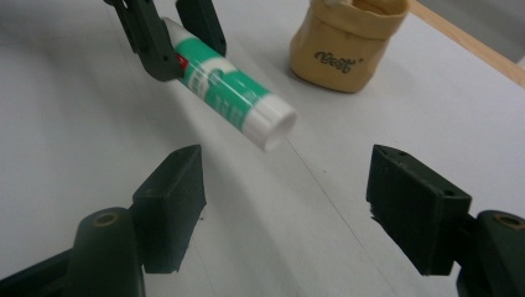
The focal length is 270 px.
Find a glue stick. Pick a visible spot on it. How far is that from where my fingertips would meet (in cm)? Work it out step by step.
Where the fingertips would meet: pixel (283, 169), depth: about 11.2 cm
Glue stick: pixel (258, 113), depth: about 12.3 cm
Forward = object depth - fingertip depth = 12.3 - 11.2 = 1.1 cm
Right of the fingertips: about -1.0 cm
Down from the fingertips: about -2.5 cm
Distance = sqrt(forward^2 + right^2 + down^2) = sqrt(1.1^2 + (-1.0)^2 + (-2.5)^2) = 2.9 cm
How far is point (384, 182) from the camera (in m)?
0.093
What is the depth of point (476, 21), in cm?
167.4
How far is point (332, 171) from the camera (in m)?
0.196
